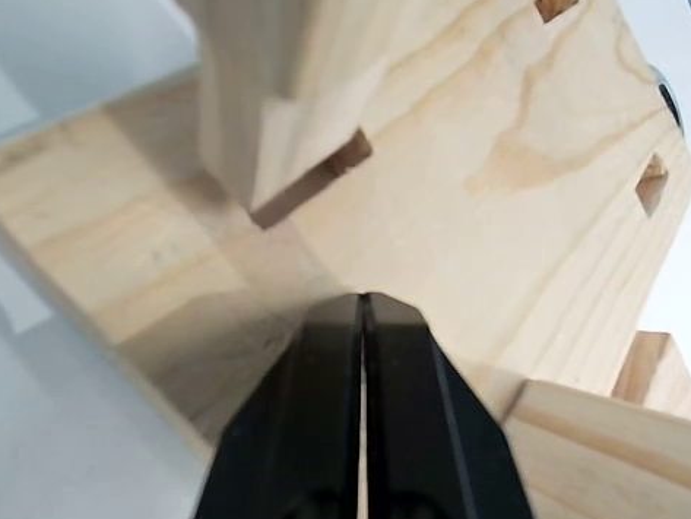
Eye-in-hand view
From the lens, the surface at (183, 236) is about 9.0 cm away.
The estimated distance from the surface at (468, 312) to the surface at (183, 236) is 7.9 cm.
Depth-wise, of the surface at (224, 389) and the surface at (644, 182), the nearer is the surface at (224, 389).
Ranking the surface at (658, 489) and the surface at (501, 32) by depth, the farther comes out as the surface at (501, 32).
Looking through the camera, the surface at (468, 312) is about 12.6 cm away.
The z-distance from the camera to the surface at (627, 429) is 11.2 cm.
The distance of the surface at (658, 489) from the surface at (644, 182) is about 15.8 cm.
The surface at (224, 389) and the surface at (501, 32) are 14.7 cm apart.
